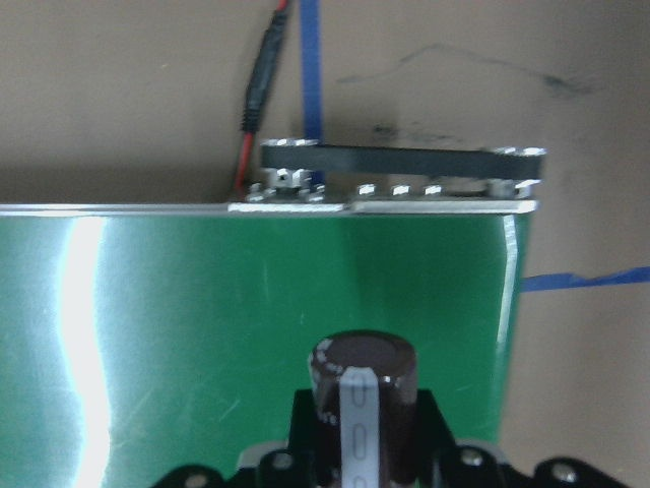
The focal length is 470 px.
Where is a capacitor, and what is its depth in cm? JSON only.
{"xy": [364, 401], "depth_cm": 12.8}
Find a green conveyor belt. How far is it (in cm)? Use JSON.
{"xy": [253, 305], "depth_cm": 23.6}
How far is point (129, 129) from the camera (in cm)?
27.6
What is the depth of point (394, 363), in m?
0.136
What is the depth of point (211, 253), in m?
0.228
